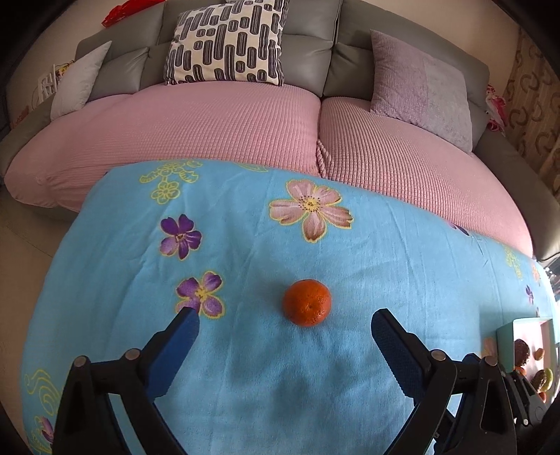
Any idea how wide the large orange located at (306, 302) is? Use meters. 0.035
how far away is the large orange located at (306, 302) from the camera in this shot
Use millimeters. 145
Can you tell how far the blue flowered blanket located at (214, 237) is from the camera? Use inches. 7.3
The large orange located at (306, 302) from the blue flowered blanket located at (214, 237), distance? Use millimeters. 99
